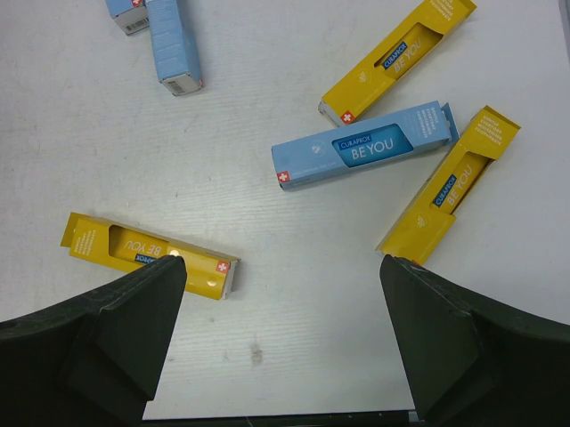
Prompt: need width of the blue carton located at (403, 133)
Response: Around 41 mm.

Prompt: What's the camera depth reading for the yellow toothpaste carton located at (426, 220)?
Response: Around 301 mm.

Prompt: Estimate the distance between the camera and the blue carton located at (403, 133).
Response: Around 316 mm.

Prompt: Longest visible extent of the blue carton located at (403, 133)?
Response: Around 171 mm.

